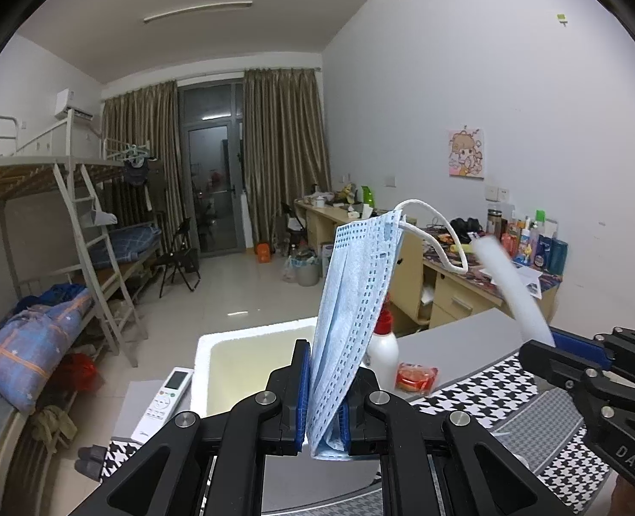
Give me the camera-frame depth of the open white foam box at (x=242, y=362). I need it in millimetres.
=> It's 301 millimetres away.
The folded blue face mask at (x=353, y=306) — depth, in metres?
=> Looks like 0.087 metres.
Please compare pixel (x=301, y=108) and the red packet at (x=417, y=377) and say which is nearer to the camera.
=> That's the red packet at (x=417, y=377).
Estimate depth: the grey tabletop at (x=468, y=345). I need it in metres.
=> That's 0.480 metres.
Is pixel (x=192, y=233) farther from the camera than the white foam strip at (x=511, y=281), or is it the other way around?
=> Farther: pixel (x=192, y=233)
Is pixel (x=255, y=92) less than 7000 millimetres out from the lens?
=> Yes
